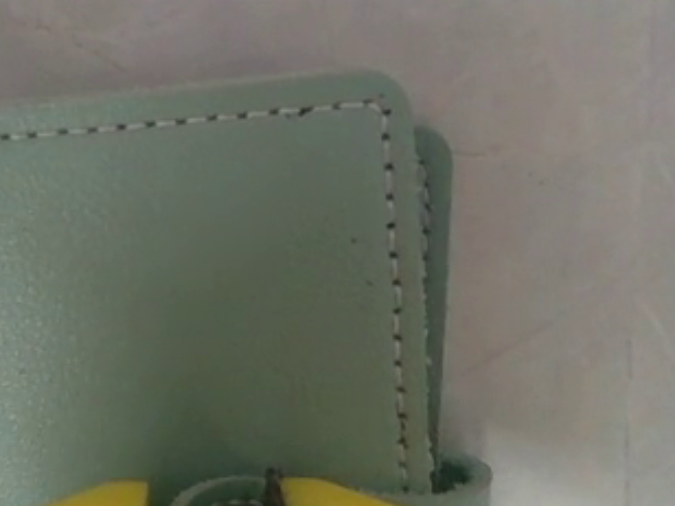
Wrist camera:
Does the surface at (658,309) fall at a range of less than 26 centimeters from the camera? Yes
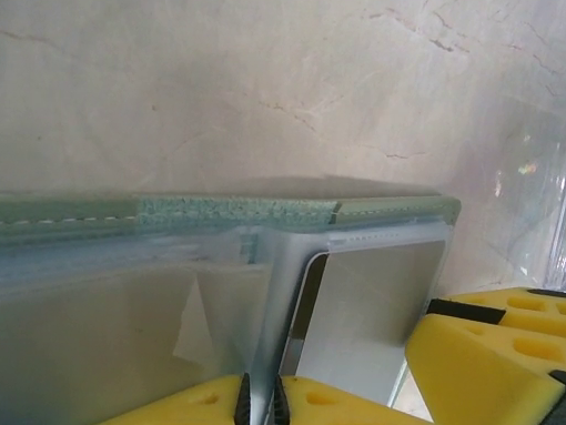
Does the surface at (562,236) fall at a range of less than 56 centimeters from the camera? Yes
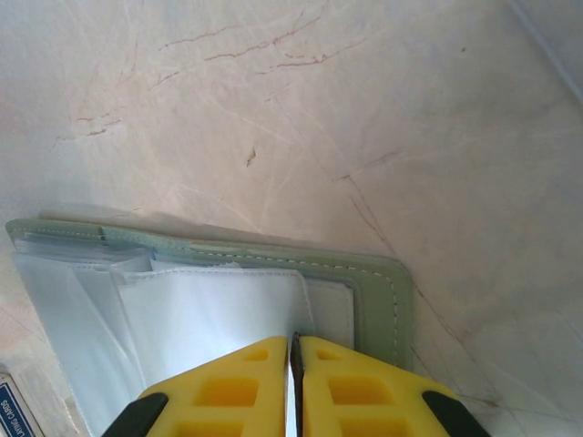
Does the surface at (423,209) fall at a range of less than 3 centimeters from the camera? No
